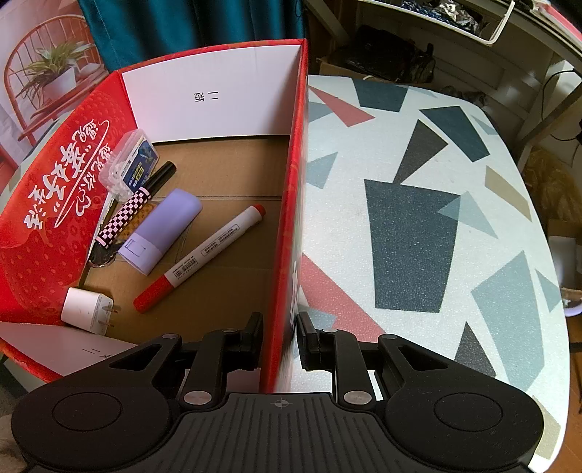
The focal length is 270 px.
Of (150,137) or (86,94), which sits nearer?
(150,137)

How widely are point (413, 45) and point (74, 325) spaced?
3.649 feet

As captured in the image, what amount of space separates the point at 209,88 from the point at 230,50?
0.175ft

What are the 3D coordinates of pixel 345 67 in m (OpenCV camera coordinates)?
(0.210, -0.592, 0.693)

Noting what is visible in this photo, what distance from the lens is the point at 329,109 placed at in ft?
1.154

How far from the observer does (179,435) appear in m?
0.043

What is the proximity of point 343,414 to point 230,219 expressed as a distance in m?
0.231

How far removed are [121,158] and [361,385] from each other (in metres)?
0.309

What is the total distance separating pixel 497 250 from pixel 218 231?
29.8 centimetres

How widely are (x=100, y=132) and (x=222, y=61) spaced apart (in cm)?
15.5

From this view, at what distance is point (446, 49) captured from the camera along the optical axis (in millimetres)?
621

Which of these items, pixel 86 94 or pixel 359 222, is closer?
pixel 359 222

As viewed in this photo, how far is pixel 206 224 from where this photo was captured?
0.861 ft

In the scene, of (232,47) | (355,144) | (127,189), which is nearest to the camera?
(232,47)

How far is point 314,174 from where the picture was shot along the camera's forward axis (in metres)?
0.288

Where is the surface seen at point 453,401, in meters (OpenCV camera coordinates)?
(0.042, 0.035, 0.048)

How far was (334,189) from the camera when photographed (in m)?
0.276

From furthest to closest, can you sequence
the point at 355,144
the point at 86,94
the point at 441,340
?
1. the point at 86,94
2. the point at 355,144
3. the point at 441,340

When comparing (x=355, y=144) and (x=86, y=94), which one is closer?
(x=355, y=144)

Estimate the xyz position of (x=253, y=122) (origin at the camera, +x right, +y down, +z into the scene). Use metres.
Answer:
(-0.029, -0.156, 0.294)

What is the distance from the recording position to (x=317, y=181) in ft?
0.928

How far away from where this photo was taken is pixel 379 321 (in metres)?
0.208

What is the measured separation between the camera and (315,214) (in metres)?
0.262
